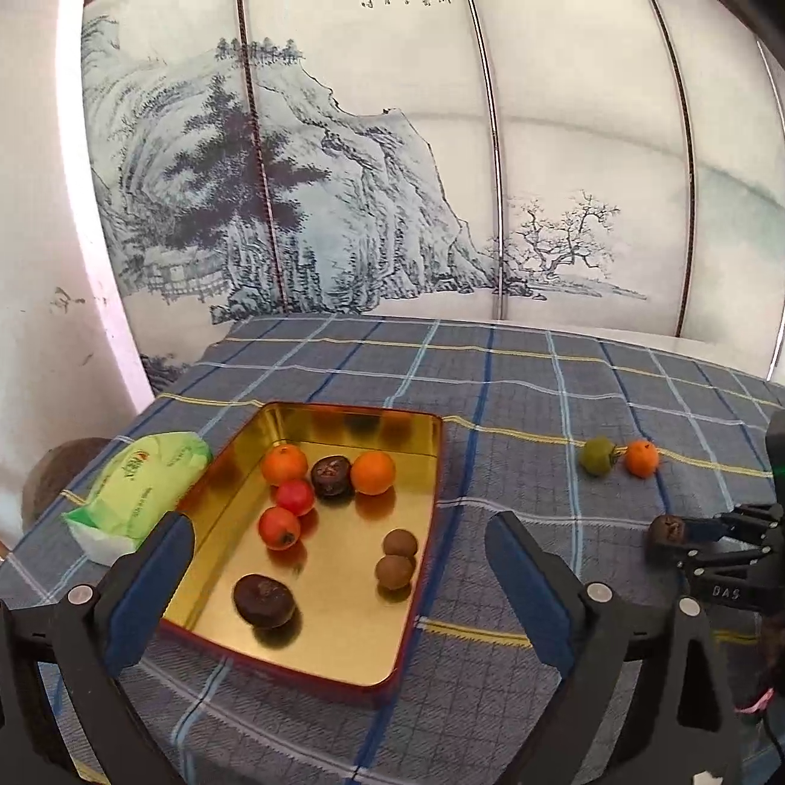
To pan the camera from the green tissue pack toward the orange at [374, 470], which way should it not turn, left or right?
a. left
b. right
Answer: a.
If this shot were printed on clear film and looked at from the front, would the dark fruit at [263, 601] appear on the right or left of the green tissue pack?
a. left
b. right
Answer: b.
With one ping from a sonar on the camera, would it pick up the echo off the dark fruit at [263, 601] after the one off the orange at [374, 470]?
a. no
b. yes
Answer: a.
If you kept only the pixel columns with index above width / 2, would the dark fruit at [263, 601] still be visible?
a. yes
b. no
Answer: b.
Which direction should the orange at [374, 470] be pushed, away from the camera or toward the camera, so it ends up the same distance from the lens as the dark fruit at [263, 601]?
a. toward the camera
b. away from the camera
Answer: a.
If this photo were turned upside down, which would then appear lower in it: the dark fruit at [263, 601] or the green tissue pack?
a. the green tissue pack
b. the dark fruit
Answer: a.
